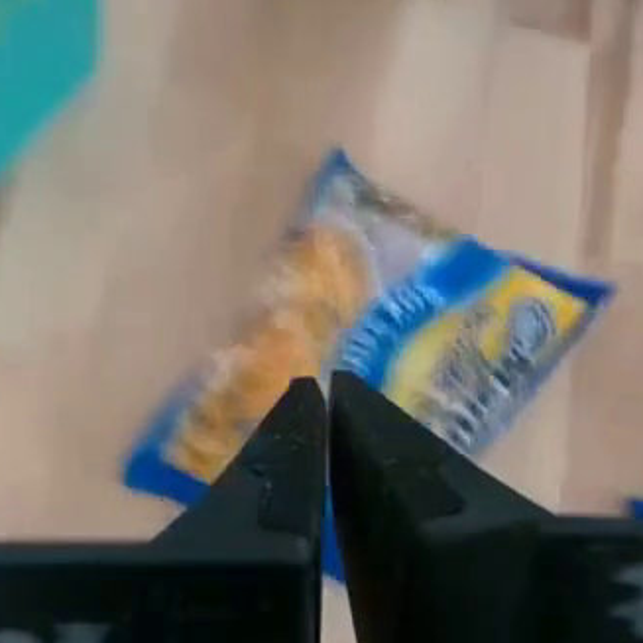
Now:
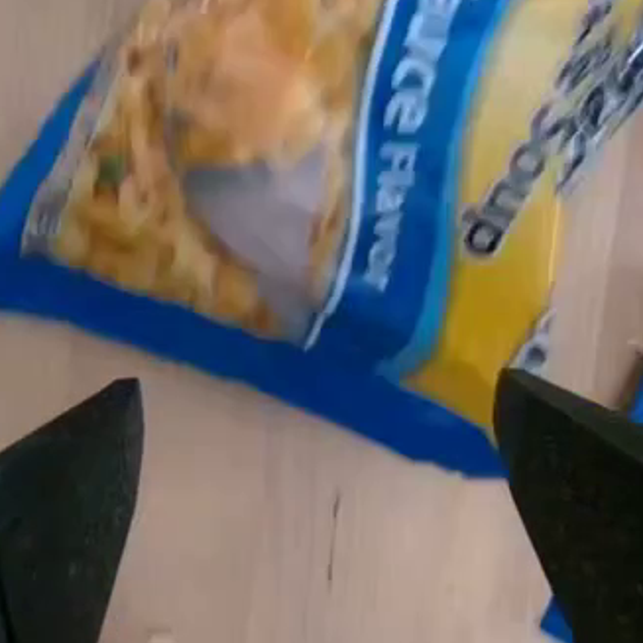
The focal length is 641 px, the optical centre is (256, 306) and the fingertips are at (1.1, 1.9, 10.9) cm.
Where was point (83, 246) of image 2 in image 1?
[188, 461]
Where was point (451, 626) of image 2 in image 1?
out of view
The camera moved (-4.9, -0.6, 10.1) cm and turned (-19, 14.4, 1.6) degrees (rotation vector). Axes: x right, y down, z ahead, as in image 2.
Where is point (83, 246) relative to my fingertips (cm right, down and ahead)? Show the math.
Same point in image 1: (188, 461)
Lens distortion: small
Corrected for the turn = (188, 461) rotated by (19, -14.4, -1.6) degrees = (21, 251)
Disparity in x = 21 - 83 = -62 px
Pixels from centre = 21 - 256 = -235 px
Depth = (focal length * move right - pixels from centre * move ahead) / disparity = (641 * (-4.9) - (-235) * 10.1) / (-62) = (-3140.9 - (-2373.5)) / (-62) = -767.4 / (-62) = 12.4 cm
Right of the camera = (x - centre x) * depth / focal length = (83 - 256) * 12.4 / 641 = -3.3 cm
Down from the camera = (y - centre y) * depth / focal length = (246 - 306) * 12.4 / 641 = -1.2 cm
Offset = (right, down, depth) - fingertips = (-3.3, -1.2, 12.4) - (1.1, 1.9, 10.9) = (-4.4, -3.1, 1.5) cm
Between the fingers? no
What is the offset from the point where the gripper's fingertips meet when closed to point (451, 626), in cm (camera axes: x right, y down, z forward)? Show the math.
Same point in image 1: out of view, so can't triangulate
Depth by eye: about 17.0 cm
Right of the camera = (x - centre x) * depth / focal length = (451 - 256) * 17.0 / 641 = 5.2 cm
Down from the camera = (y - centre y) * depth / focal length = (626 - 306) * 17.0 / 641 = 8.5 cm
Offset = (right, down, depth) - fingertips = (5.2, 8.5, 17.0) - (1.1, 1.9, 10.9) = (4.1, 6.6, 6.1) cm
Between the fingers? no
